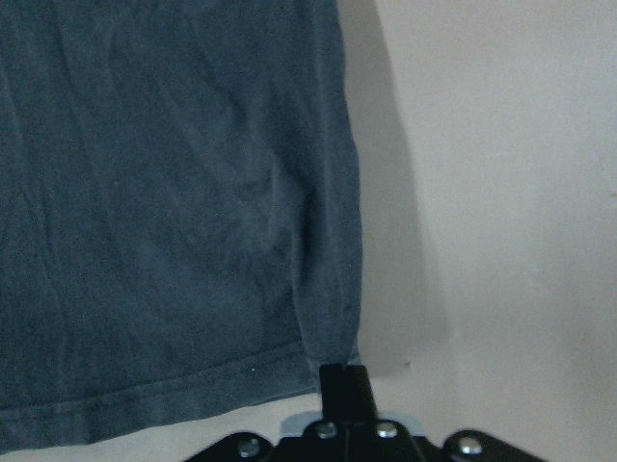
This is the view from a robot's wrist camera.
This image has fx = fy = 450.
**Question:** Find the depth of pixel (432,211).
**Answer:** 0.200 meters

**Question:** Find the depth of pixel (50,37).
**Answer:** 0.211 meters

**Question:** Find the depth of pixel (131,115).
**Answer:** 0.210 meters

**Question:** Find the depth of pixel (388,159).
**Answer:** 0.202 meters

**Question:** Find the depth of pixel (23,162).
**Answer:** 0.211 meters

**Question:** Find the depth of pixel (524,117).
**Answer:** 0.197 meters

